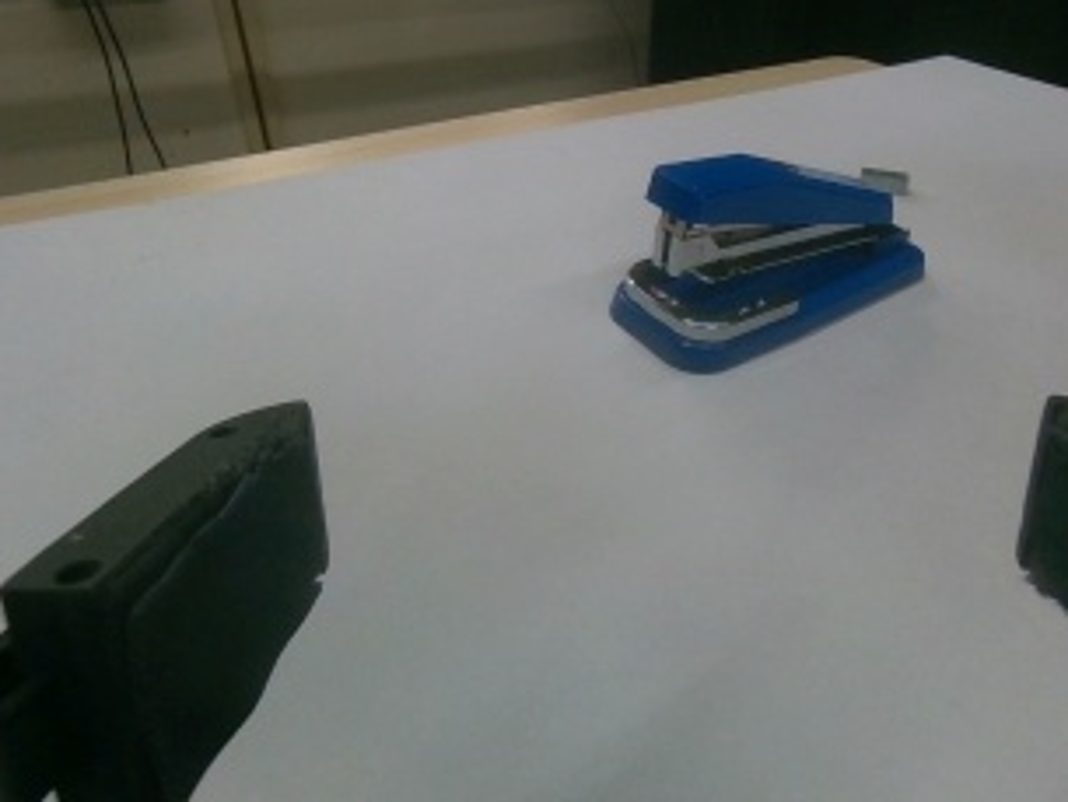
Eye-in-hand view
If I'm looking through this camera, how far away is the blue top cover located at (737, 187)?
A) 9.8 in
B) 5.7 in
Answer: A) 9.8 in
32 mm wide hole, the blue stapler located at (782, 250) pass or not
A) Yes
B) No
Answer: B) No
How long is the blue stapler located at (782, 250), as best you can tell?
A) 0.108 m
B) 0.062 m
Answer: A) 0.108 m
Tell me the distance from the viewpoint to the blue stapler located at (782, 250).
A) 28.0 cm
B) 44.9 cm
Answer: A) 28.0 cm
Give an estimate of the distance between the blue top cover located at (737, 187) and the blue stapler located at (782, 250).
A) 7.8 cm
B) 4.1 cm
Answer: B) 4.1 cm
